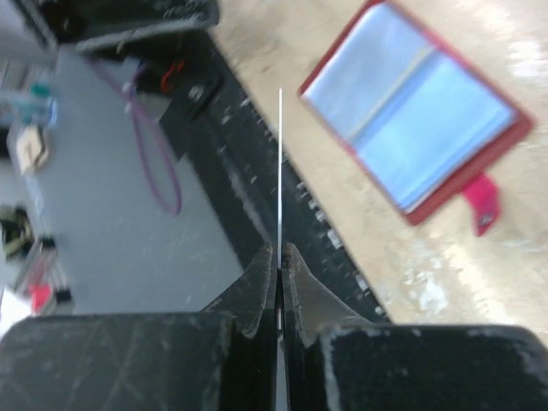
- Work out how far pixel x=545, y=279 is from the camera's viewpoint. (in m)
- About 0.226 m.
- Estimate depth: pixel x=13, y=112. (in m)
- About 0.641 m.
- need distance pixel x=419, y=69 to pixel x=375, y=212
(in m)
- About 0.111 m.
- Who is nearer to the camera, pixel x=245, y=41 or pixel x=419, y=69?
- Pixel x=419, y=69.
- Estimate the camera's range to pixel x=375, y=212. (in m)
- About 0.299 m.
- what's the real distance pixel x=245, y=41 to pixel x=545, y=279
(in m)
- About 0.331 m.
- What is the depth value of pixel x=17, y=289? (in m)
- About 0.770 m.
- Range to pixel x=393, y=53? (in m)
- About 0.277 m.
